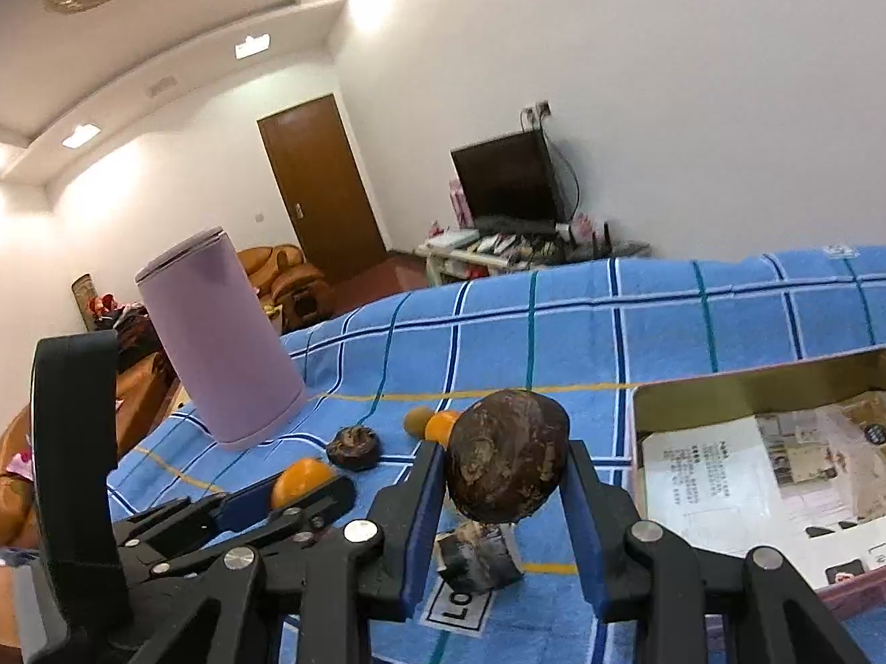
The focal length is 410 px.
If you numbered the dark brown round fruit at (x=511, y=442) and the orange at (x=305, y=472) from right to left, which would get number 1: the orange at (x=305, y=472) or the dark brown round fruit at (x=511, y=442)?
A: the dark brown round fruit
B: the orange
A
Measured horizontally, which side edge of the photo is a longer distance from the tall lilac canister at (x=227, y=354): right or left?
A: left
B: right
B
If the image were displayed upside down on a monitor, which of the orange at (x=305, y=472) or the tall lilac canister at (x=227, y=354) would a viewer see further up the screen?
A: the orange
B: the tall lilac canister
A
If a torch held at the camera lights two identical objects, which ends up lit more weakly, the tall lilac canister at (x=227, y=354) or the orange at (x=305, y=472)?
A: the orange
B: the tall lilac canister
B
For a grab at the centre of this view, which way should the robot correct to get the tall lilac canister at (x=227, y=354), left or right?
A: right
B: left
B
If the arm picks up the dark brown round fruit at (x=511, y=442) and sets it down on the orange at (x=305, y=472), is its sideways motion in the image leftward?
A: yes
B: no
A
